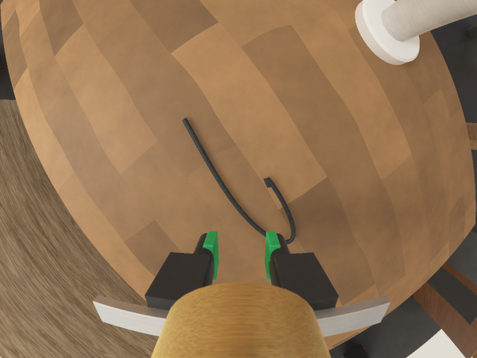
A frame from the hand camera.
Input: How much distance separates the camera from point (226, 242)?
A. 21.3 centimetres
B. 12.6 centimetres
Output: A.
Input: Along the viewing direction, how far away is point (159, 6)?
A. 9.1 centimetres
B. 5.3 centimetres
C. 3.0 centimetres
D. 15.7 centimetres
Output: D.
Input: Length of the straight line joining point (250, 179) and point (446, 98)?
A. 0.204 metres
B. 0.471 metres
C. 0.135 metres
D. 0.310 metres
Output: D.
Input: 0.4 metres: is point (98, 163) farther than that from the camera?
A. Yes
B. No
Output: B.
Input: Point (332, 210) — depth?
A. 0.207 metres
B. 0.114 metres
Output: A.
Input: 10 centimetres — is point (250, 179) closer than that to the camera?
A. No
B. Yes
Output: A.
